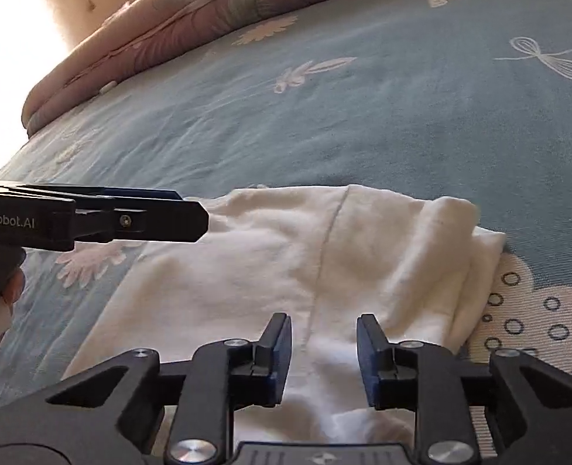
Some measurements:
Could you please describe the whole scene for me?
A piece of white fabric lies bunched or folded on a blue-grey patterned cloth that looks like bedding. Black gripper jaws are in the foreground, and another black device reaches in from the left. A rolled or bunched pinkish fabric edge can be seen in the upper left.
I'd like the distance from the camera to the folded white garment located at x=339, y=244. Use mm. Reply in plain English.
Roughly 220 mm from the viewpoint.
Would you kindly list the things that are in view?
In view are a white cloth, a blue-grey patterned sheet, a pinkish fabric edge, black gripper jaws, a black device on the left and a bit of someone's fingers.
I'd like the distance from the camera to the blue bedsheet located at x=456, y=127. Use mm. Reply in plain English.
Estimated at 299 mm.
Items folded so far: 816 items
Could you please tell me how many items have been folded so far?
So far, 816 items have been folded.
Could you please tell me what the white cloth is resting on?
The white cloth is resting on the blue-grey patterned sheet.
the depth at pixel x=335, y=162? Use mm. Reply in plain English.
Looks like 335 mm.
